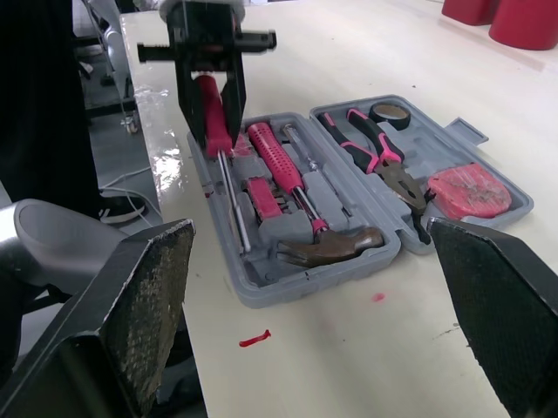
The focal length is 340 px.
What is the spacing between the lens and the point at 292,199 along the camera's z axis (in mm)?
276

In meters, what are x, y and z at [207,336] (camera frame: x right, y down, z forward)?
(-0.044, 0.077, 0.208)

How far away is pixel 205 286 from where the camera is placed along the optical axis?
23.6 cm

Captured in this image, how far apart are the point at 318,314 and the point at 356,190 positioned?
0.339 ft

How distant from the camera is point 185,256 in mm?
94

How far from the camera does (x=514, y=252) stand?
7.0 centimetres

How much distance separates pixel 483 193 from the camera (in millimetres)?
270

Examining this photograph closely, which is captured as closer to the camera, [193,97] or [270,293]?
[270,293]

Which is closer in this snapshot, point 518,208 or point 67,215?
point 518,208

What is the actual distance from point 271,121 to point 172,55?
12.2 cm

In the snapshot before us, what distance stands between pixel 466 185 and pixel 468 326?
0.750 feet

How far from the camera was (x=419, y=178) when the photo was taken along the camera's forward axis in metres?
0.294

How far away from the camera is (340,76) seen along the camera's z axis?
477 mm

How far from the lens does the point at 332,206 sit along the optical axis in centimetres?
26.4

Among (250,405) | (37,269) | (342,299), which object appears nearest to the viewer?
(250,405)

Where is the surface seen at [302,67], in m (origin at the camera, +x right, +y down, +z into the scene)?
(0.034, -0.209, 0.495)

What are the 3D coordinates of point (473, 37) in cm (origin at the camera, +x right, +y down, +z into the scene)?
(35.6, -31.7, 61.3)

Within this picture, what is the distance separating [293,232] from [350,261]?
0.045 meters

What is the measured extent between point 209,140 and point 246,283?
112mm

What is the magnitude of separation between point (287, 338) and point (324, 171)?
14.7 cm

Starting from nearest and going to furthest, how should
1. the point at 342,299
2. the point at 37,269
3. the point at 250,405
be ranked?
the point at 250,405 → the point at 342,299 → the point at 37,269

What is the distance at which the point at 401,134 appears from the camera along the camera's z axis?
0.352 metres

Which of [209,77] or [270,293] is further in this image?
[209,77]
